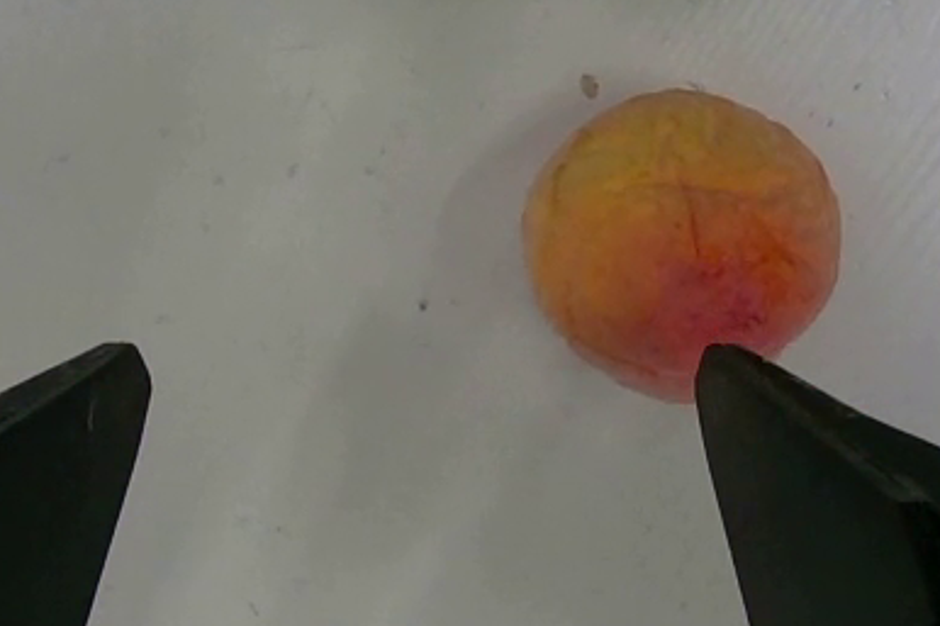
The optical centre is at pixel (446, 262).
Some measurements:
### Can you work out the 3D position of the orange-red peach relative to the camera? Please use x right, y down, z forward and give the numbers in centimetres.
(4.3, -0.8, 17.2)

